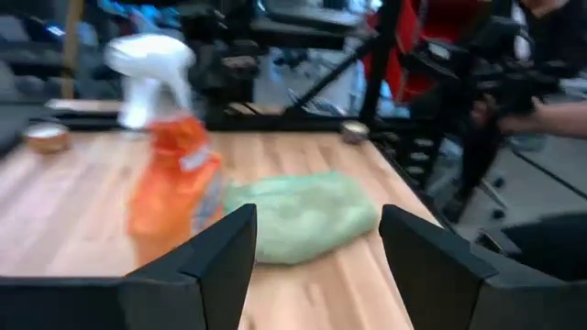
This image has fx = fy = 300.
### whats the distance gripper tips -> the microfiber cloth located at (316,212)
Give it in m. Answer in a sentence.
The microfiber cloth lies roughly 0.354 m from the fingertips.

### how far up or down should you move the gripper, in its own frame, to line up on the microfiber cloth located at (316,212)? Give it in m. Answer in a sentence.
The gripper's vertical error to the microfiber cloth located at (316,212), expressed in its own frame, is 0.166 m down.

